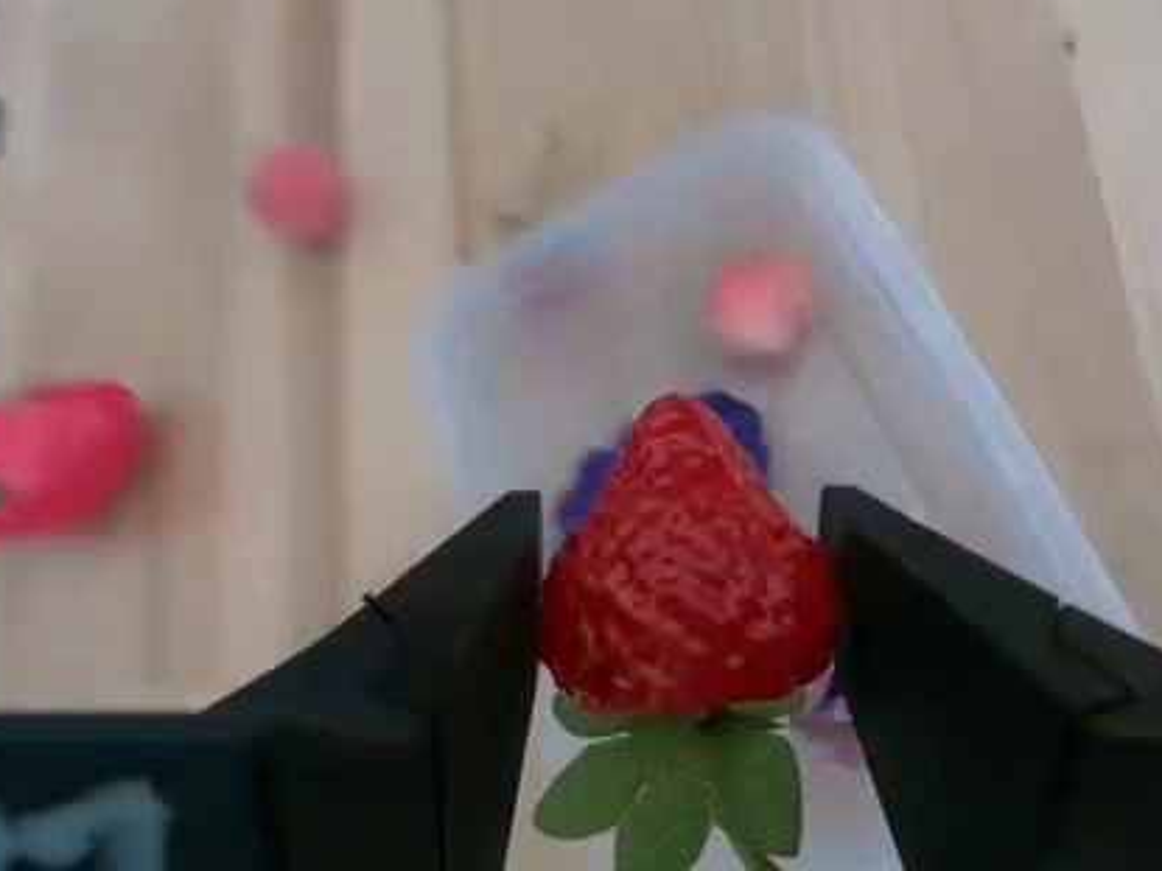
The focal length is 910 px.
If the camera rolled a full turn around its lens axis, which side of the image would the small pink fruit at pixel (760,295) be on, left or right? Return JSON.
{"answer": "right"}
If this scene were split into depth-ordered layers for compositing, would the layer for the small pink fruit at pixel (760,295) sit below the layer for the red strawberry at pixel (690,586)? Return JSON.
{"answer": "yes"}
